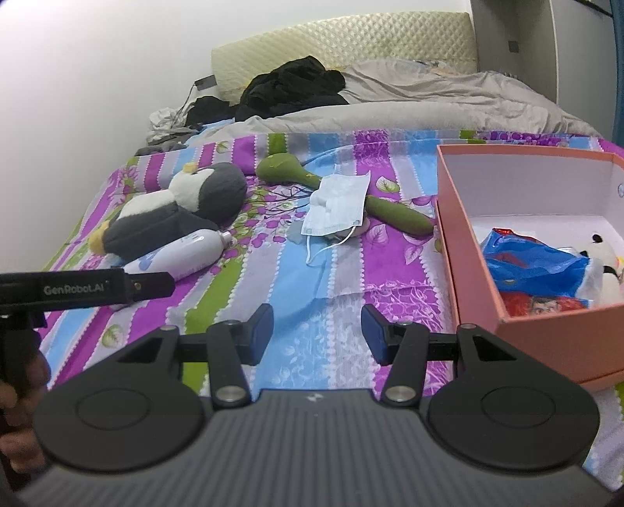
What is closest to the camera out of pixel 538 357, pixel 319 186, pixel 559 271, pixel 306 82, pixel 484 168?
pixel 538 357

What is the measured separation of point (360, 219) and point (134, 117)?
182.9cm

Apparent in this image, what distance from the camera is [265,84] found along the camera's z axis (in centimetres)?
103.8

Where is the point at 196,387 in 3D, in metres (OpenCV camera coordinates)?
(-0.125, 0.151, 0.254)

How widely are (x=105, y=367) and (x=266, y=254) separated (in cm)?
37.3

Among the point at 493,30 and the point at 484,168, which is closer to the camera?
the point at 484,168

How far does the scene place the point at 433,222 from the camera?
416mm

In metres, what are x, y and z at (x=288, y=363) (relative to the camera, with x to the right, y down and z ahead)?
(-0.028, 0.121, 0.268)

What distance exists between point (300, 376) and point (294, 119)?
729 millimetres

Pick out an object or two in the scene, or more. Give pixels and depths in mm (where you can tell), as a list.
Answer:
- blue bag (534, 261): 226 mm
- small white plush (603, 269)
- long green soft toy (390, 213): 423 mm
- open orange box (468, 254): 199 mm
- white spray can (183, 252): 412 mm
- pale blue face mask (337, 207): 429 mm

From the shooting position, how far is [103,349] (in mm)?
304

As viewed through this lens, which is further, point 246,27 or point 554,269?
point 246,27

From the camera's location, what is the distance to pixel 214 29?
158.7 cm

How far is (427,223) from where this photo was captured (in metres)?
0.39

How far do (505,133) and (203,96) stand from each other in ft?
6.66

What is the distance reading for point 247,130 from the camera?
749 millimetres

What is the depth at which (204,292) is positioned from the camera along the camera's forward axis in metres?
0.39

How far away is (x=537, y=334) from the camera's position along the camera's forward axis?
119 millimetres
